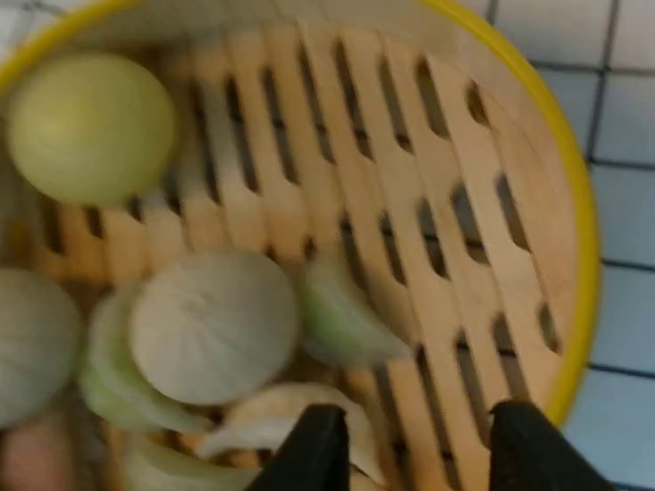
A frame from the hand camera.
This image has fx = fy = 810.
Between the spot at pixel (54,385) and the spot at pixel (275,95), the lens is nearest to the spot at pixel (54,385).
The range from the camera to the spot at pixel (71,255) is 29.8 cm.
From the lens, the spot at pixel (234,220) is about 29.2 cm away.
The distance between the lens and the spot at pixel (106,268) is 29.5 cm.
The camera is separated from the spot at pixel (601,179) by 30.1 cm.
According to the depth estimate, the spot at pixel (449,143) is 28.8 cm from the camera.
